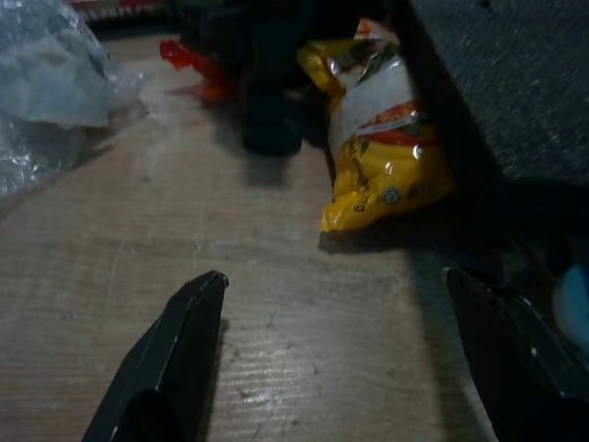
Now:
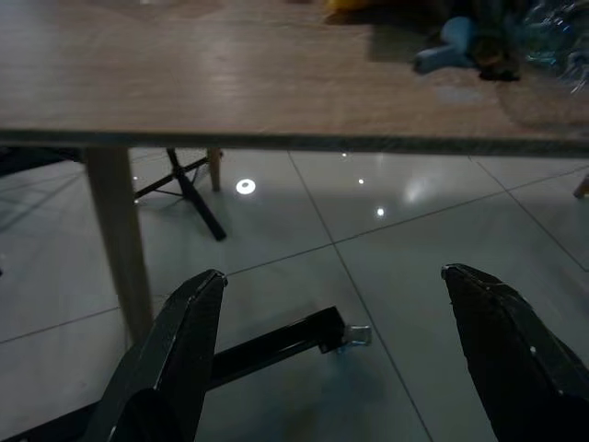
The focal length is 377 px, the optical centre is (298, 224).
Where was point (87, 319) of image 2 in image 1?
out of view
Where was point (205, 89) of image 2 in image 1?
out of view
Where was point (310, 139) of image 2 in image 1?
moved
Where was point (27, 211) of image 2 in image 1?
out of view
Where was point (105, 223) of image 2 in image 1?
out of view
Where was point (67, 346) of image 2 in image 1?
out of view
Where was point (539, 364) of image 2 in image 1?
on the gripper
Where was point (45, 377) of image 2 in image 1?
out of view
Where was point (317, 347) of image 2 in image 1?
out of view
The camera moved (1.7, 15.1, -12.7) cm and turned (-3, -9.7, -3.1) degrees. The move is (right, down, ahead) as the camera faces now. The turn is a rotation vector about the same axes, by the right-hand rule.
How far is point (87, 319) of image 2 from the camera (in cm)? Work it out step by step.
Same point in image 1: out of view, so can't triangulate
Estimated depth ≈ 90.0 cm
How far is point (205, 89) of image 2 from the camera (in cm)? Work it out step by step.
Same point in image 1: out of view, so can't triangulate
Estimated depth ≈ 21.6 cm
